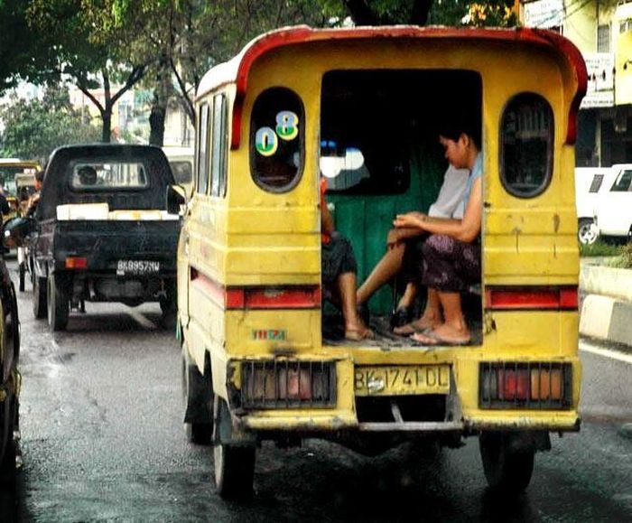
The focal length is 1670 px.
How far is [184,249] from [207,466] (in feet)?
4.37

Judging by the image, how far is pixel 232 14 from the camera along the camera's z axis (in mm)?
36969

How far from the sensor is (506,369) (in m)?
7.46

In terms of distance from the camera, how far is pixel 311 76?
24.6ft

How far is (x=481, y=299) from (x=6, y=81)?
157 feet

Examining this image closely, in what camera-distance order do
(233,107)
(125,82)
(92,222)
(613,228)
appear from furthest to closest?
(125,82)
(613,228)
(92,222)
(233,107)

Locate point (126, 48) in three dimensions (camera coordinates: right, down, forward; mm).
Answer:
(-4381, -4935, 38688)

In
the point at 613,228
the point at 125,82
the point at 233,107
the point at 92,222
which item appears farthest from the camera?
the point at 125,82

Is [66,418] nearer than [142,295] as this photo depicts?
Yes

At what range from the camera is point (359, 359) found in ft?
24.5

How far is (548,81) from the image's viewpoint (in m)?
7.52

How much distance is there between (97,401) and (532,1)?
1269 inches

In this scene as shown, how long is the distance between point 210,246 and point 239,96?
3.19ft

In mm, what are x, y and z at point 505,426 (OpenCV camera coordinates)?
(834, 729, 7367)

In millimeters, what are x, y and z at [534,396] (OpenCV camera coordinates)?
(970, 603, 7434)

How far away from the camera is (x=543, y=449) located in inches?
306

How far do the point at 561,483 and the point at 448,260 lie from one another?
1506mm

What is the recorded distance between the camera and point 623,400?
1177cm

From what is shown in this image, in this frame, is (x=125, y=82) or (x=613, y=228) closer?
(x=613, y=228)

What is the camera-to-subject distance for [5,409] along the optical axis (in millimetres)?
7797

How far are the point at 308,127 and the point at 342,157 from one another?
2.20 metres

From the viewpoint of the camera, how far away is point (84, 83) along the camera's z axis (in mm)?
56969
